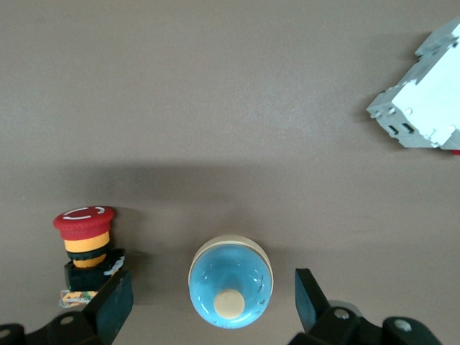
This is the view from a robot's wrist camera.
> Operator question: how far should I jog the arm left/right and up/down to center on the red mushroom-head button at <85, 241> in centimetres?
Left 8.7 cm and up 1.2 cm.
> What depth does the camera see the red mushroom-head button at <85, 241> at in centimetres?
Around 18.5 cm.
